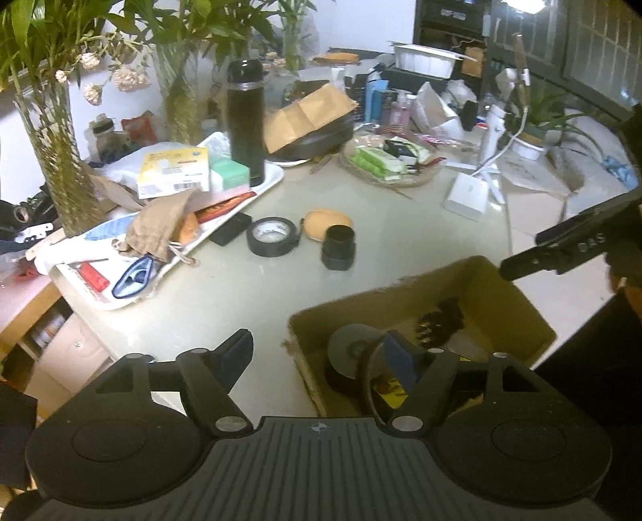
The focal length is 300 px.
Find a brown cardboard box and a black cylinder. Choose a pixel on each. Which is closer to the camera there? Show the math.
Brown cardboard box: at (401, 286), depth ~ 28.3 cm
Black cylinder: at (338, 247), depth ~ 36.9 cm
Depths: 28.3 < 36.9
Closer to the camera: brown cardboard box
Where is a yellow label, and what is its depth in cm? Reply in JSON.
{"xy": [393, 395], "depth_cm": 23.3}
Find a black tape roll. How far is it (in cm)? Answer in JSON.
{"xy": [273, 236], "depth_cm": 44.5}
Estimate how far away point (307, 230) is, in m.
0.42
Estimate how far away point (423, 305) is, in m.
0.32
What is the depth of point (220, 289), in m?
0.36
